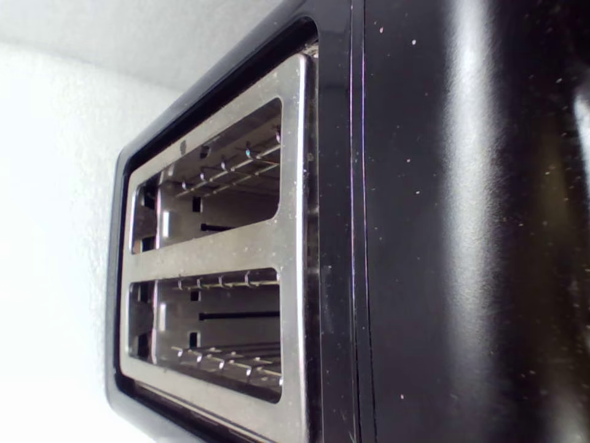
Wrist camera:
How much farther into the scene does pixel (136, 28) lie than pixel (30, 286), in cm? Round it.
Looks like 6 cm.
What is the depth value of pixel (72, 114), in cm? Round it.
It's about 41 cm away.
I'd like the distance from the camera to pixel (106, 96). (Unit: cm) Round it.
It's about 44 cm away.
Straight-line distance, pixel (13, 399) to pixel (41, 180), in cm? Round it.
17 cm or so.
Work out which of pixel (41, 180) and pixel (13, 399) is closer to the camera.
Pixel (13, 399) is the nearer one.
